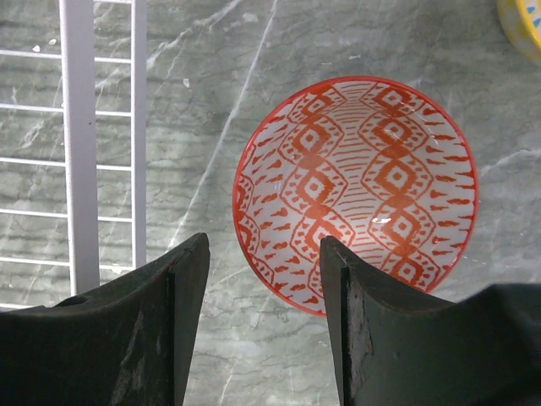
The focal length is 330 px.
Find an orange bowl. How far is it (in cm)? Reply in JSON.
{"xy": [359, 161], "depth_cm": 19.1}
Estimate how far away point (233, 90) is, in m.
0.20
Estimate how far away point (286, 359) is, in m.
0.23
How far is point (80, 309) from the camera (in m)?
0.07
